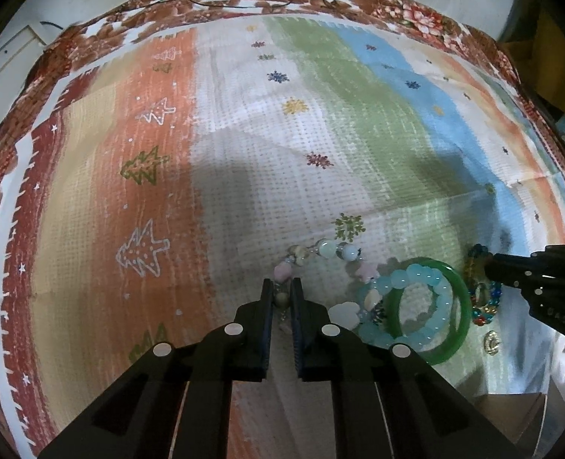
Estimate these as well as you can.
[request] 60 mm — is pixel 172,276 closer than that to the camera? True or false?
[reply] False.
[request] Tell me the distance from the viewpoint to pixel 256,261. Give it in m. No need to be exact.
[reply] 0.13 m.
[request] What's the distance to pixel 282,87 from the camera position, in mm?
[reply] 194 mm.
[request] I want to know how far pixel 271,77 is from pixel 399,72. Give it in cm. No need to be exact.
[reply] 20 cm.
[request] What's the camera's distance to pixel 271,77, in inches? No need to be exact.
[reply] 8 in.
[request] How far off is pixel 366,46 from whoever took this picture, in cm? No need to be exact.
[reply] 27 cm.
